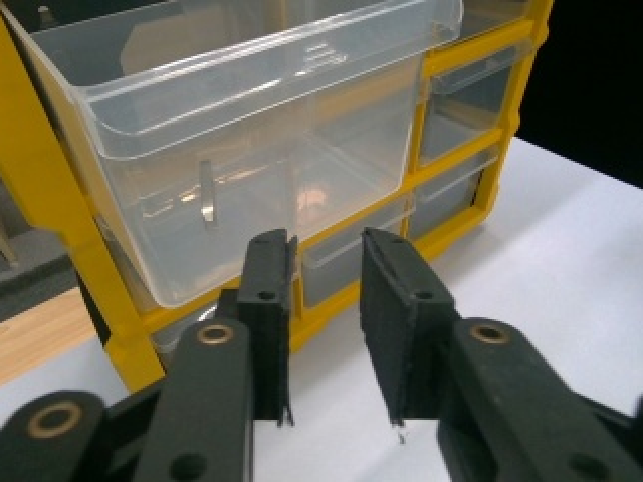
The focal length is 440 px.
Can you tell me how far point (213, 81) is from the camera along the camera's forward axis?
0.097 m

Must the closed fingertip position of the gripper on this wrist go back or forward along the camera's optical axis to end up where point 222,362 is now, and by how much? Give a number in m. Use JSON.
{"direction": "back", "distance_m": 0.051}

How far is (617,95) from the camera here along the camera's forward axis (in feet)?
2.926

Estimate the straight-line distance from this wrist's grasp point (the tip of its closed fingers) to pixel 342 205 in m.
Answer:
0.064

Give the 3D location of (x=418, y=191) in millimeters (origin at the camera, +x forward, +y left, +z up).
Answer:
(377, -81, 41)

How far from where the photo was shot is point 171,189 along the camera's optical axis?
12.2 cm

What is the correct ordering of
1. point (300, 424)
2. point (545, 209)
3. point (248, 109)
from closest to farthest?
point (248, 109) → point (300, 424) → point (545, 209)

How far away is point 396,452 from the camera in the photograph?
0.319 m

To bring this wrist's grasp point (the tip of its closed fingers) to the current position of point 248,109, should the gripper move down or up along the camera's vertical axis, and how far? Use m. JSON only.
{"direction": "up", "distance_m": 0.039}

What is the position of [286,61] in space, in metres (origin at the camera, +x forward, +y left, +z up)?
(0.107, 0.009, 0.044)

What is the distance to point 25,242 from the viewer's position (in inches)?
53.66

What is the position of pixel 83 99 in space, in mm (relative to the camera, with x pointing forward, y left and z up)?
(84, 49, 29)

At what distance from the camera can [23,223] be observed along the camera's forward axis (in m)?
1.427

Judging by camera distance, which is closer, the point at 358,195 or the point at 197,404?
the point at 197,404

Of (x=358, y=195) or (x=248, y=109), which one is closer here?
(x=248, y=109)

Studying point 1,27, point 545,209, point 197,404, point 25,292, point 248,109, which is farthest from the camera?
point 25,292

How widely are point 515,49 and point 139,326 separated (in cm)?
34.8

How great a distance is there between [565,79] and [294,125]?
3.341ft

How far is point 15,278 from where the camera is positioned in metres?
1.252

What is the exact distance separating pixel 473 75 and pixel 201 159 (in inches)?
10.85

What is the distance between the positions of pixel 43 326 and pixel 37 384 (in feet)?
0.276

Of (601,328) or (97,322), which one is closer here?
(97,322)

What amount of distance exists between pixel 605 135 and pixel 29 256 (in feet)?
5.209

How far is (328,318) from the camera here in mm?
386

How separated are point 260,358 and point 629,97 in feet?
3.389

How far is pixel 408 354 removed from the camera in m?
0.079

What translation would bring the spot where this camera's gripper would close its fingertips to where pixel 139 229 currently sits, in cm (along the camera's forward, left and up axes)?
(0.7, 5.1, 1.1)
